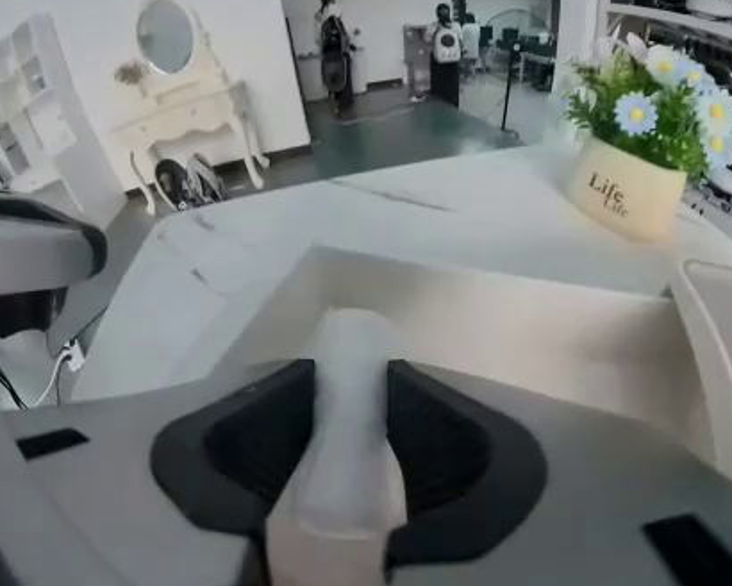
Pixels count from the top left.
Looking at the surface at (274,149) and the surface at (424,111), what sits nearer the lens is the surface at (274,149).
By my estimate, the surface at (370,115) is 2.79m from the camera.
The 3D distance between the surface at (211,127) and the surface at (491,109) comes to 3.77m.
The distance from the camera to the surface at (147,41) is 1.06m.
The surface at (211,127) and the surface at (491,109) differ in depth, and the closer of them is the surface at (211,127).
